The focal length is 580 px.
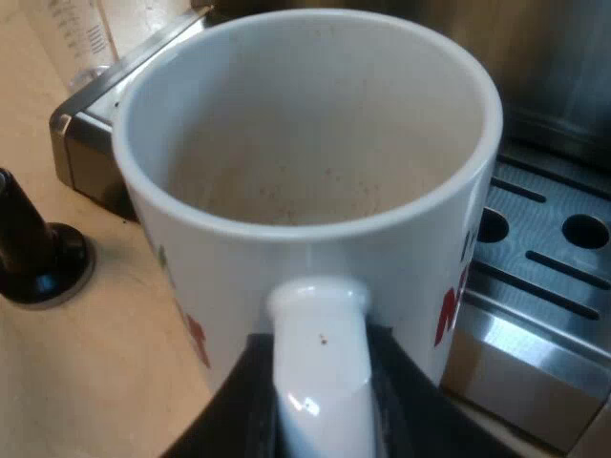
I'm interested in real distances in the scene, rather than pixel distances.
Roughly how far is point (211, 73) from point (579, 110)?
0.636ft

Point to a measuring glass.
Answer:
(81, 33)

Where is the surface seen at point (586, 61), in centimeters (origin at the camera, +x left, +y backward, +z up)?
(-11.7, -25.4, 7.7)

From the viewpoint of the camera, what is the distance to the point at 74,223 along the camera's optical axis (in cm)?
34.0

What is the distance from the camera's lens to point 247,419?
0.077m

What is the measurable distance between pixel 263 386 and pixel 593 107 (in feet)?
0.783

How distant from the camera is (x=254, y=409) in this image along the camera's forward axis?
0.079m

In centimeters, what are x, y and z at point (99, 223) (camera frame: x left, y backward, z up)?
(12.4, -33.9, 0.9)

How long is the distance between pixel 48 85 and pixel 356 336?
1.320ft

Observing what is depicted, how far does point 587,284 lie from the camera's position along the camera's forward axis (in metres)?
0.230

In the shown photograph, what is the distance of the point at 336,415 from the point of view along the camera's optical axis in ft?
0.283

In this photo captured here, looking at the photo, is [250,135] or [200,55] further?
[250,135]

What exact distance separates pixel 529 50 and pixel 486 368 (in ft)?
0.471

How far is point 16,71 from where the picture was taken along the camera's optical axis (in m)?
0.436

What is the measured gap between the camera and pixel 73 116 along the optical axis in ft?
1.018

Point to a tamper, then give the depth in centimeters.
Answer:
(33, 253), 29.0 centimeters

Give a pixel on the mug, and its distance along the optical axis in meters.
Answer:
(305, 143), 0.174 meters

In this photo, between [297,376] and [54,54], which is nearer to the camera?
[297,376]

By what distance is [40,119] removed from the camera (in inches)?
15.74
